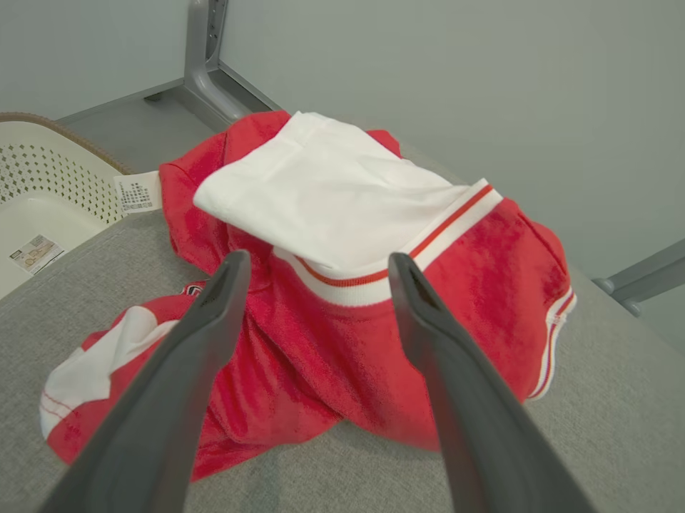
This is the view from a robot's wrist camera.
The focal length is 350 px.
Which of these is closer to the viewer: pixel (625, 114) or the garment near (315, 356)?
the garment near (315, 356)
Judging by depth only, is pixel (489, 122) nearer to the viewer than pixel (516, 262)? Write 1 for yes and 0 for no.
0
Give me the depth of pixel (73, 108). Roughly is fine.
533 mm
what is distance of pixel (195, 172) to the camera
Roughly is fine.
210 mm
